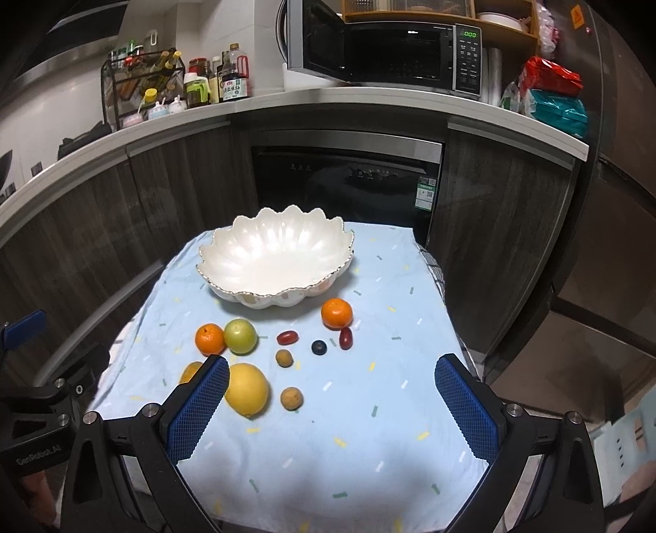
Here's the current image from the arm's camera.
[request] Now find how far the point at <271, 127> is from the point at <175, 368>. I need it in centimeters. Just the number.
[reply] 67.7
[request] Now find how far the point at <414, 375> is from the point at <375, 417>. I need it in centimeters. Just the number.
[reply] 7.5
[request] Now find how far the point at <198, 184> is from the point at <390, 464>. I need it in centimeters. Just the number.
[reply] 79.5
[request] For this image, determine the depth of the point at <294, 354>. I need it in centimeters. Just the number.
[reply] 33.3
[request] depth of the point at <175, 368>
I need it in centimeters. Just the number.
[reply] 30.0
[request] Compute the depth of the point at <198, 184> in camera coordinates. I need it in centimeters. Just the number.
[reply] 64.2
